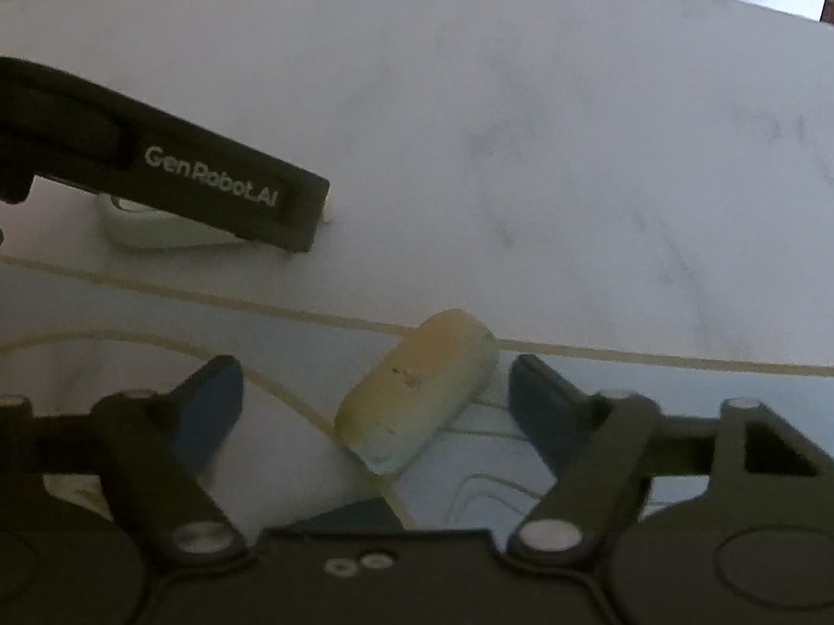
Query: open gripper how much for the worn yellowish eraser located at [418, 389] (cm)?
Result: The width of the worn yellowish eraser located at [418, 389] is 2.3 cm.
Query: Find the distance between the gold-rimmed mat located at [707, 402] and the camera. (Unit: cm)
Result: Seen from the camera, the gold-rimmed mat located at [707, 402] lies at a depth of 13.3 cm.
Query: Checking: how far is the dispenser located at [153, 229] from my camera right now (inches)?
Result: The distance from the camera to the dispenser located at [153, 229] is 7.4 in.
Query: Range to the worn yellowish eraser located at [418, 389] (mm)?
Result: From where the picture was taken, the worn yellowish eraser located at [418, 389] is about 132 mm away.
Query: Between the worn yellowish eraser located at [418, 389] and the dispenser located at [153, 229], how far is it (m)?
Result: Between the dispenser located at [153, 229] and the worn yellowish eraser located at [418, 389], the distance is 0.109 m.
